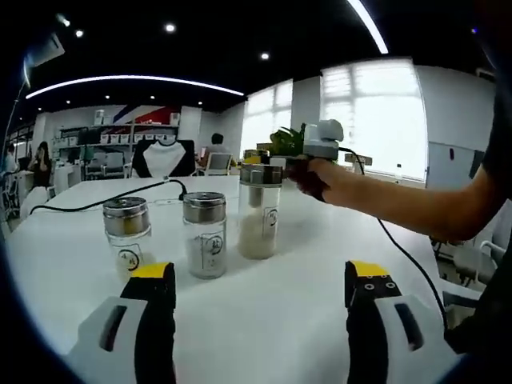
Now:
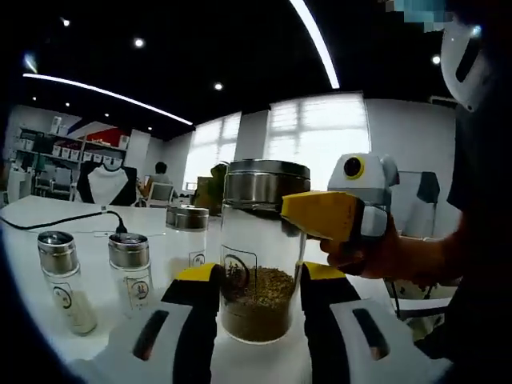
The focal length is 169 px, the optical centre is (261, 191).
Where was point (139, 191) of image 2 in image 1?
[197, 162]
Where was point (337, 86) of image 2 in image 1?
[385, 49]
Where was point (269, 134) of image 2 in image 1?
[323, 101]
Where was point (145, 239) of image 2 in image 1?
[221, 195]
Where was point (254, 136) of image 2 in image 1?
[308, 102]
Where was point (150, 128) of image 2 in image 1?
[200, 102]
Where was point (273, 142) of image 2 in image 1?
[328, 109]
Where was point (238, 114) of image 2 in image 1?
[290, 82]
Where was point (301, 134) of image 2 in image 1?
[355, 100]
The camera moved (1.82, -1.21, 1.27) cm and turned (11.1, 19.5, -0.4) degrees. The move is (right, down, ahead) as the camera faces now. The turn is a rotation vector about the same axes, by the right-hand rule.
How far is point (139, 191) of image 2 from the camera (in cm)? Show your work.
Same point in image 1: (197, 162)
Lens distortion: too large to triangulate
Estimated depth: about 219.7 cm
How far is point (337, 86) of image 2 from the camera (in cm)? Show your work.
Same point in image 1: (385, 49)
Lens distortion: too large to triangulate
Estimated depth: about 184.6 cm
